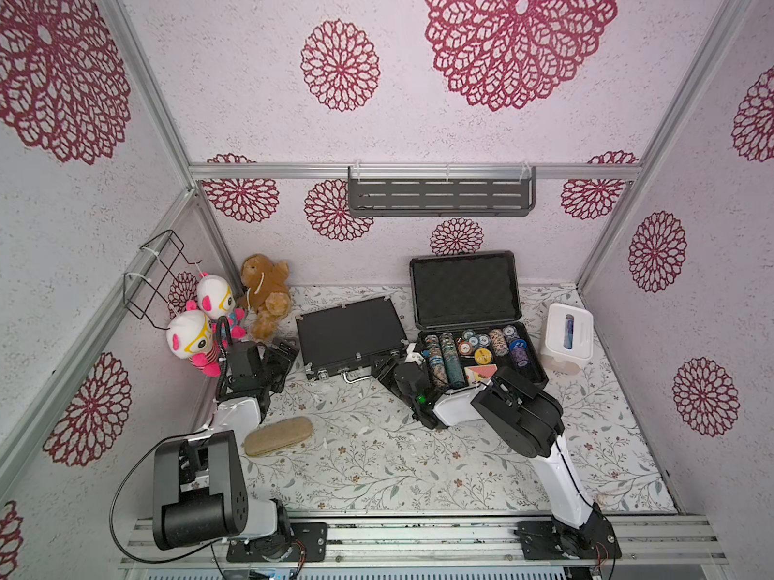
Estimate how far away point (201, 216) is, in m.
1.02
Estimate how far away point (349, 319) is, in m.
1.08
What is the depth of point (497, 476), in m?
0.84
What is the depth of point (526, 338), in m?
1.05
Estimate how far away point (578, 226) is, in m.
1.11
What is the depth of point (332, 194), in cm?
101.9
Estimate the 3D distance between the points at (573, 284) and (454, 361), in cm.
58.7
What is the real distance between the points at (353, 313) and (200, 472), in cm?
66.8
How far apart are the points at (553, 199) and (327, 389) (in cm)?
84.2
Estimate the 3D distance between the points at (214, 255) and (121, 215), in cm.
38.5
